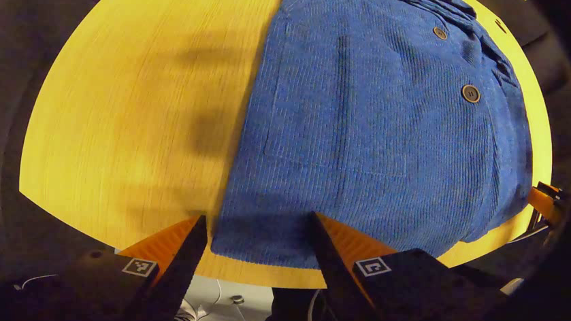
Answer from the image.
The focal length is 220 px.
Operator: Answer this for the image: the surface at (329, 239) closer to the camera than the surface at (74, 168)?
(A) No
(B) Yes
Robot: B
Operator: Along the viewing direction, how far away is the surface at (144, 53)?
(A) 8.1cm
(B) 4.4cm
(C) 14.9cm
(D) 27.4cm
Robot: C
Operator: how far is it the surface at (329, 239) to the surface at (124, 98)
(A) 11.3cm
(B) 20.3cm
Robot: B
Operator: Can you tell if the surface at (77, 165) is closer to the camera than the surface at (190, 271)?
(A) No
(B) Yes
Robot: A
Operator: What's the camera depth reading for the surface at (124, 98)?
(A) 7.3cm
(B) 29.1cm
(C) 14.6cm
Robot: C
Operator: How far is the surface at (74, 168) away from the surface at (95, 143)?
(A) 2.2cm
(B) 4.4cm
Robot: B
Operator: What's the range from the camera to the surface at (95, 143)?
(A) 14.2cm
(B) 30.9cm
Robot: A
